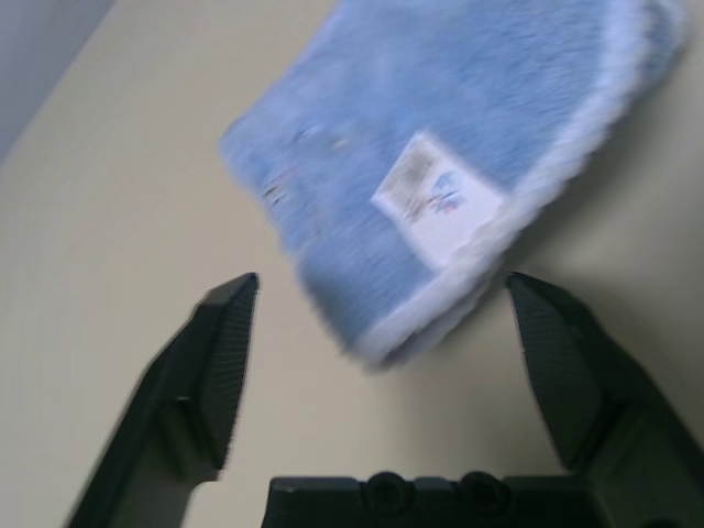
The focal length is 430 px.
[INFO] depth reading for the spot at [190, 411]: 3.2 in
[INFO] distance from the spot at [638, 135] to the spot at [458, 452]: 5.0 in
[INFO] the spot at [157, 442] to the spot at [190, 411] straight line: 0.3 in
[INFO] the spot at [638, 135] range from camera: 5.7 in
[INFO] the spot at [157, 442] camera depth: 2.9 in
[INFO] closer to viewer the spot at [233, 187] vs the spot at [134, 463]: The spot at [134, 463]
